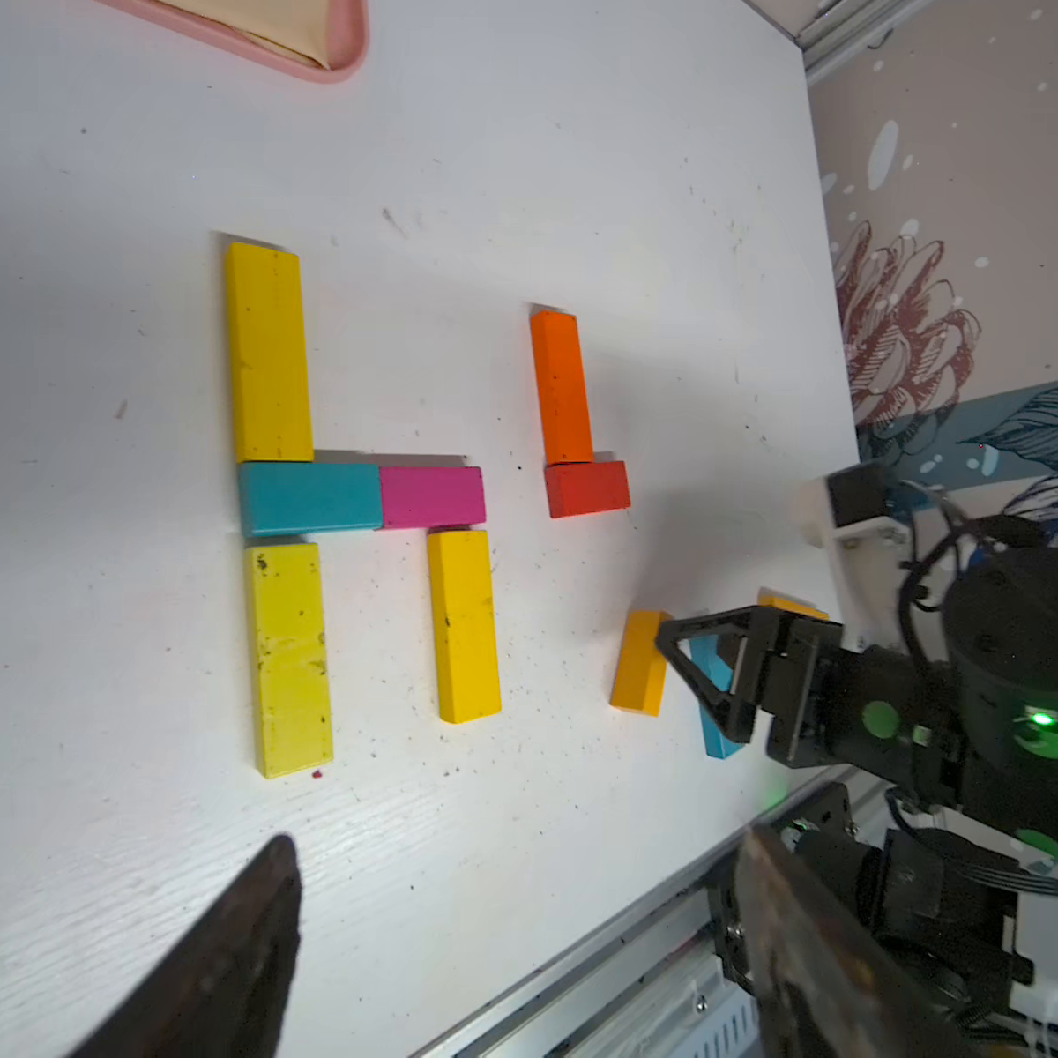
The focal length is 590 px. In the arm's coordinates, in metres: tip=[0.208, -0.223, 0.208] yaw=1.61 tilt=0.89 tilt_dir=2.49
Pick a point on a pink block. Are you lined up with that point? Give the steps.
Pink block: pixel (432, 496)
Spot straight below the gripper: (225, 720)
Error right in the image ≈ 0.085 m
Error up in the image ≈ 0.096 m
Image right, in the arm's axes = (cos(yaw), sin(yaw)) = (cos(1.61), sin(1.61)) = (-0.039, 0.999)
Image up, in the arm's axes = (-sin(yaw), cos(yaw)) = (-0.999, -0.039)
Move = error right × image right + error up × image up = 0.085 × (-0.039, 0.999) + 0.096 × (-0.999, -0.039) = (-0.099, 0.081) m
Goal = tip + move = (0.208, -0.223) + (-0.099, 0.081) = (0.109, -0.142) m
Distance to move = √((-0.099)² + 0.081²) = 0.128 m
Lined up (within 0.02 m)? 0.128 ≥ 0.02, so no
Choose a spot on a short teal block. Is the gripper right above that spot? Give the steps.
Short teal block: pixel (309, 496)
Spot straight below the gripper: (225, 720)
Error right in the image ≈ 0.023 m
Error up in the image ≈ 0.088 m
Image right, in the arm's axes = (cos(yaw), sin(yaw)) = (cos(1.61), sin(1.61)) = (-0.039, 0.999)
Image up, in the arm's axes = (-sin(yaw), cos(yaw)) = (-0.999, -0.039)
Move = error right × image right + error up × image up = 0.023 × (-0.039, 0.999) + 0.088 × (-0.999, -0.039) = (-0.089, 0.020) m
Goal = tip + move = (0.208, -0.223) + (-0.089, 0.020) = (0.119, -0.203) m
Distance to move = √((-0.089)² + 0.020²) = 0.091 m
Lined up (within 0.02 m)? 0.091 ≥ 0.02, so no
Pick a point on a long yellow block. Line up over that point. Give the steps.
Long yellow block: pixel (269, 353)
Spot straight below the gripper: (225, 720)
Error right in the image ≈ 0.003 m
Error up in the image ≈ 0.144 m
Image right, in the arm's axes = (cos(yaw), sin(yaw)) = (cos(1.61), sin(1.61)) = (-0.039, 0.999)
Image up, in the arm's axes = (-sin(yaw), cos(yaw)) = (-0.999, -0.039)
Move = error right × image right + error up × image up = 0.003 × (-0.039, 0.999) + 0.144 × (-0.999, -0.039) = (-0.144, -0.003) m
Goal = tip + move = (0.208, -0.223) + (-0.144, -0.003) = (0.064, -0.226) m
Distance to move = √((-0.144)² + (-0.003)²) = 0.144 m
Lined up to begin with (within 0.02 m)? 0.144 ≥ 0.02, so no
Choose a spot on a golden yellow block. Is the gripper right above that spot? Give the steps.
Golden yellow block: pixel (465, 627)
Spot straight below the gripper: (225, 720)
Error right in the image ≈ 0.105 m
Error up in the image ≈ 0.036 m
Image right, in the arm's axes = (cos(yaw), sin(yaw)) = (cos(1.61), sin(1.61)) = (-0.039, 0.999)
Image up, in the arm's axes = (-sin(yaw), cos(yaw)) = (-0.999, -0.039)
Move = error right × image right + error up × image up = 0.105 × (-0.039, 0.999) + 0.036 × (-0.999, -0.039) = (-0.040, 0.103) m
Goal = tip + move = (0.208, -0.223) + (-0.040, 0.103) = (0.168, -0.120) m
Distance to move = √((-0.040)² + 0.103²) = 0.110 m
Lined up (within 0.02 m)? 0.110 ≥ 0.02, so no
